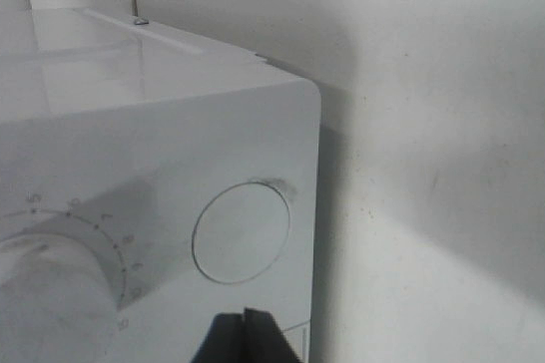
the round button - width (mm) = 36
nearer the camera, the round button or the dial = dial
